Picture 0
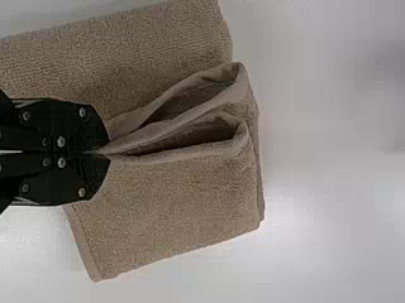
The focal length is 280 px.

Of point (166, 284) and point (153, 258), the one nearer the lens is point (153, 258).
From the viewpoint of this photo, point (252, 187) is 26 cm away.
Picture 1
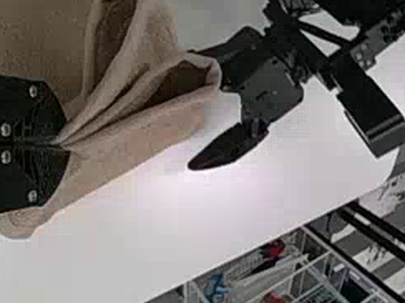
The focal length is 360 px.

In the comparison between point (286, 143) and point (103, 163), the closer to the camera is point (103, 163).
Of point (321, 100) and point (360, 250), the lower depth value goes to point (321, 100).
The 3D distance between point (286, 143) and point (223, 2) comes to 24 cm.
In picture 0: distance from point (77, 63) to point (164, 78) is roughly 7 cm
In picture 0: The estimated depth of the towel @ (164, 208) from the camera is 25 cm.
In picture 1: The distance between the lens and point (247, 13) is 40 cm.
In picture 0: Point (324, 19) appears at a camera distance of 25 cm.
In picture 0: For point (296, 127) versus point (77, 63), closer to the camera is point (77, 63).
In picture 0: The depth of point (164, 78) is 23 cm.
